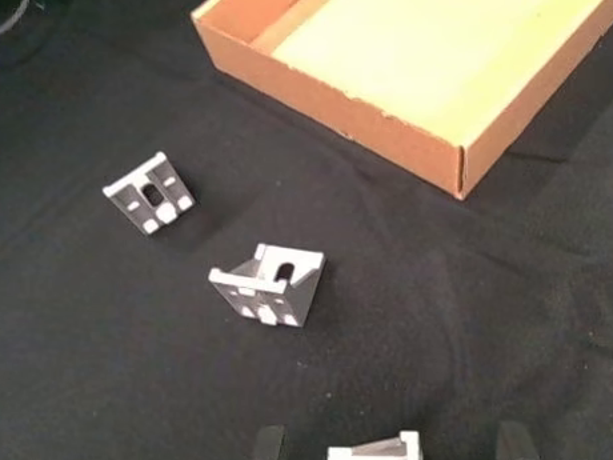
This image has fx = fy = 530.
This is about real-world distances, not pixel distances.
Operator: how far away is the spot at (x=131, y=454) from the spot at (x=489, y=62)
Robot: approximately 294 millimetres
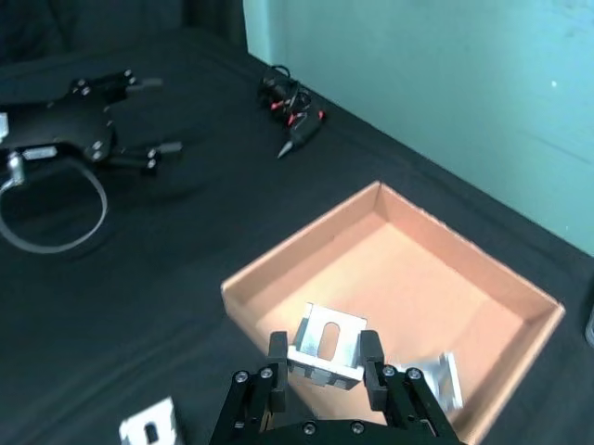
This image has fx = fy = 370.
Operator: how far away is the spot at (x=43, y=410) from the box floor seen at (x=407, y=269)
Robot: approximately 325 millimetres
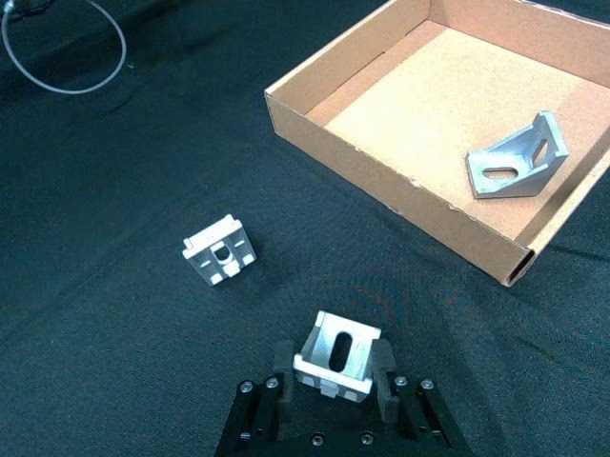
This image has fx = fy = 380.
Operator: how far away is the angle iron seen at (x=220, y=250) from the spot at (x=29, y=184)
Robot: approximately 196 millimetres
